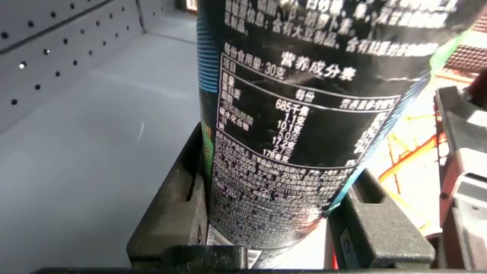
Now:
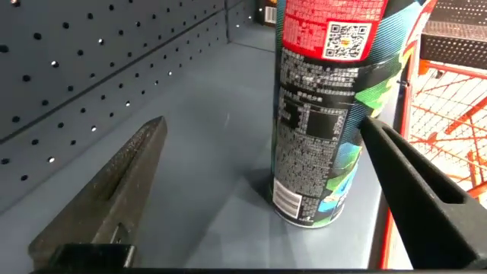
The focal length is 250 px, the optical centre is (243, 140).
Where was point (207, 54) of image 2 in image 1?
[114, 47]
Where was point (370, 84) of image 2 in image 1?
moved
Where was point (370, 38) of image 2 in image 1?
moved
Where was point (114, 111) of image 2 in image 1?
out of view
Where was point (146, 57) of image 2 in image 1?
[10, 52]
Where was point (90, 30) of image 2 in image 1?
out of view
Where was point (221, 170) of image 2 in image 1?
[134, 207]
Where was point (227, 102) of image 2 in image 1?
[141, 109]
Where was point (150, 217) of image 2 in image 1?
out of view
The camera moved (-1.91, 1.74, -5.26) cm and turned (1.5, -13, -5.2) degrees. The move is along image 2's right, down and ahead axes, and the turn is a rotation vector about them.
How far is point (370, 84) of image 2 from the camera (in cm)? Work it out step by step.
Same point in image 1: it moved, so can't triangulate
Depth by eye ≈ 11.2 cm
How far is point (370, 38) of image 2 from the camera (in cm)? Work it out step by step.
Same point in image 1: it moved, so can't triangulate
Depth by eye ≈ 9.8 cm
